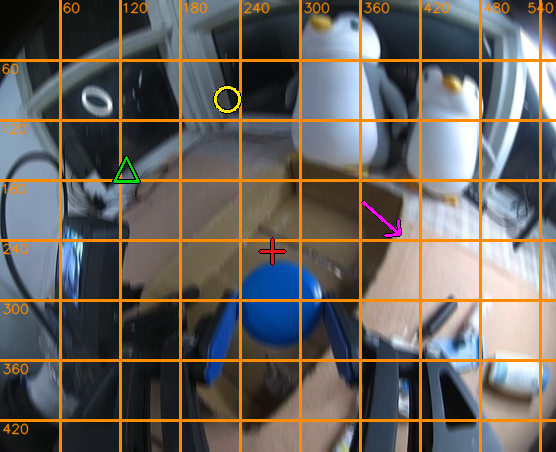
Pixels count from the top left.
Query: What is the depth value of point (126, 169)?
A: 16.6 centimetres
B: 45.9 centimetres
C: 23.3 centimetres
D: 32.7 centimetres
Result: B
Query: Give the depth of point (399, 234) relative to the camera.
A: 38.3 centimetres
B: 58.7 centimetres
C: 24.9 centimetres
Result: C
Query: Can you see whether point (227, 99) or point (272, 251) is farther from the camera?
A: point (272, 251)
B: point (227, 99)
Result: B
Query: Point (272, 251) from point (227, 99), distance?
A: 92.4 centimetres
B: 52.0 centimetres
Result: B
